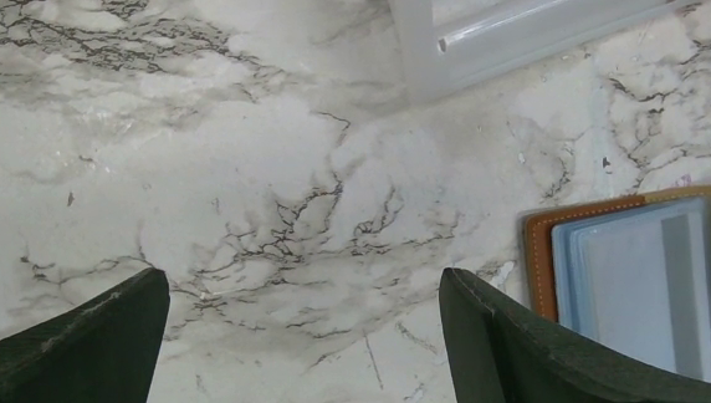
Please report how much more distance separates the camera from the spot at 531,169 than from the spot at 559,351.

15.8 cm

Calculate the distance from the spot at 270,213 to the spot at 257,297.

4.0 cm

From where this photo was taken, how far away is the spot at 422,332?

25.5 cm

i need the depth for the spot at 257,297

24.6 cm

Depth to the spot at 199,250, please.

24.1 cm

Tell me the distance from the viewpoint to the spot at 270,213.

24.1 cm

Could you estimate how far the spot at 650,71 is from the camera?

24.3 cm

